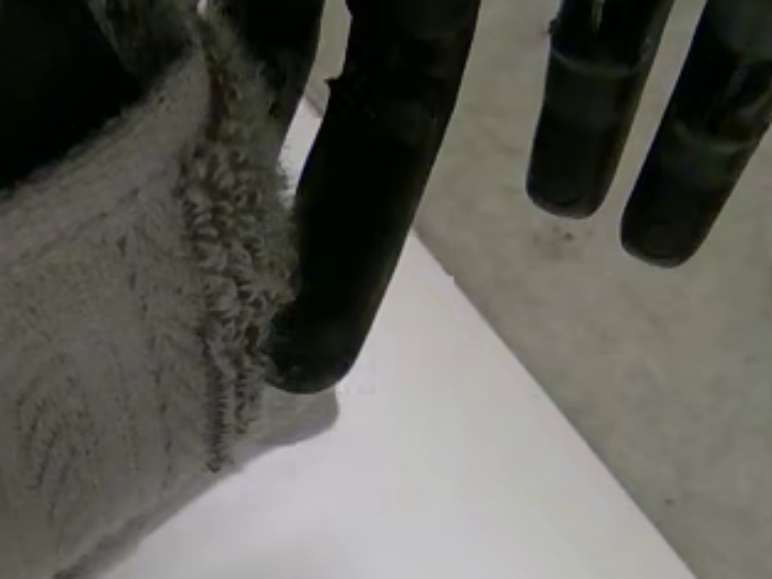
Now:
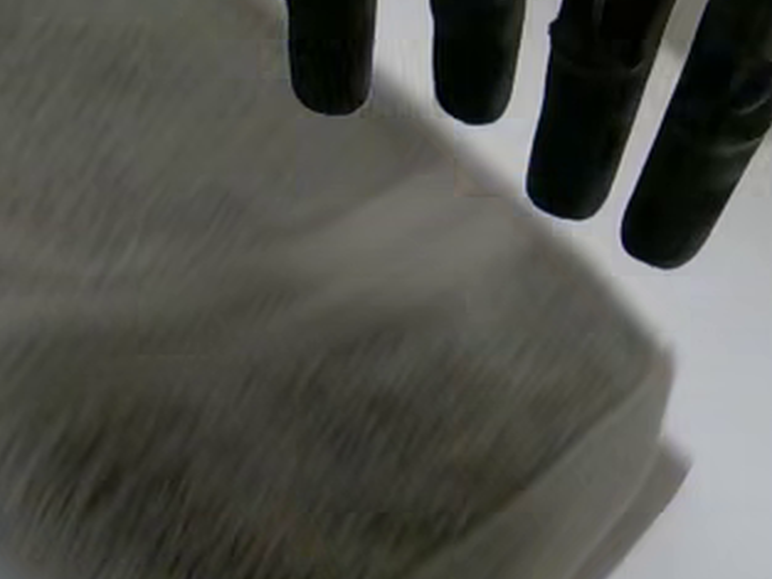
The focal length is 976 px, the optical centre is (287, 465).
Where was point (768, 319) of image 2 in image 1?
out of view
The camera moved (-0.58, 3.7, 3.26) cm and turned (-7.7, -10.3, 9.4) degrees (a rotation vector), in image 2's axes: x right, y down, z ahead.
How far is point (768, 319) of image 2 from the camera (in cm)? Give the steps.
Same point in image 1: out of view, so can't triangulate
Depth by eye ≈ 44.8 cm
